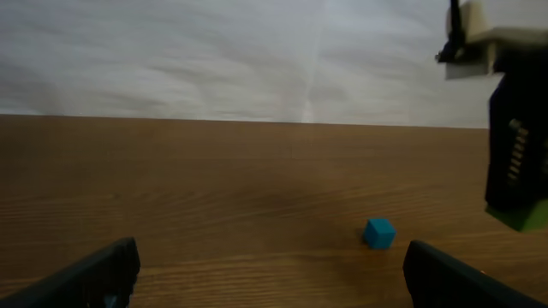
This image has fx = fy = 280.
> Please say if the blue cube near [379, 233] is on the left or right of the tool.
Right.
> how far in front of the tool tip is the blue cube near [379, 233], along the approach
Around 196 millimeters.
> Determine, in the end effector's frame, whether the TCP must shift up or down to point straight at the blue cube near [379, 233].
Down.
